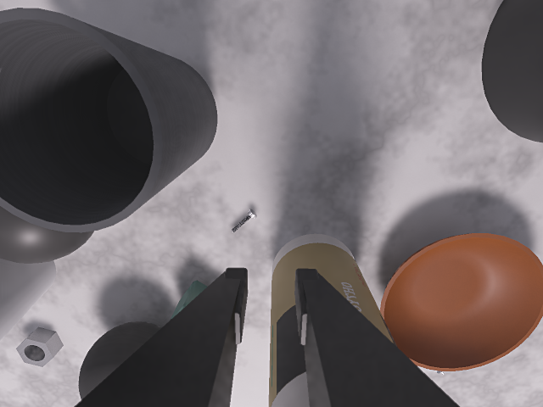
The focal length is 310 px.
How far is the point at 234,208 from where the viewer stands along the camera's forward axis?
0.221 meters

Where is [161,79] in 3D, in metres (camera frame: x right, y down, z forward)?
(-0.041, -0.046, 0.115)

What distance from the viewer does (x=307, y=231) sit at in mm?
226

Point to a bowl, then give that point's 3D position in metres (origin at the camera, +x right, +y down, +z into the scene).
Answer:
[464, 301], at (0.149, 0.076, 0.239)

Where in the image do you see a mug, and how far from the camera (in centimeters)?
(92, 121), 18.1 centimeters

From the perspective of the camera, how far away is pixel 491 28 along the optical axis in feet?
0.591

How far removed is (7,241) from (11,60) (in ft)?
0.308

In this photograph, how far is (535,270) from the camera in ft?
0.674

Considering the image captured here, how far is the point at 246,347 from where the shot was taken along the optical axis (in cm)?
26.2

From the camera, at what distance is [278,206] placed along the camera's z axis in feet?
0.723

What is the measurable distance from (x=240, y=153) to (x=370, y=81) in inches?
3.70

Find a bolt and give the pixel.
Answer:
(246, 219)

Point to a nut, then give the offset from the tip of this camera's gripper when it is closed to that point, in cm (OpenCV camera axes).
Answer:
(42,341), offset (-18.3, 7.8, 11.9)

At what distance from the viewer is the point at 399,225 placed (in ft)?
0.734

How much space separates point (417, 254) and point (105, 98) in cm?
22.0

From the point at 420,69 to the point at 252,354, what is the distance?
249 mm

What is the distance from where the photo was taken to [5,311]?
0.188m

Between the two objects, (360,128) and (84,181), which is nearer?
(84,181)

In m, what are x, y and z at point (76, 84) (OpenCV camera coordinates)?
(-0.100, -0.061, 0.159)

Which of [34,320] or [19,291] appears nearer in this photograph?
[19,291]

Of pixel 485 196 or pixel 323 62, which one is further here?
pixel 485 196
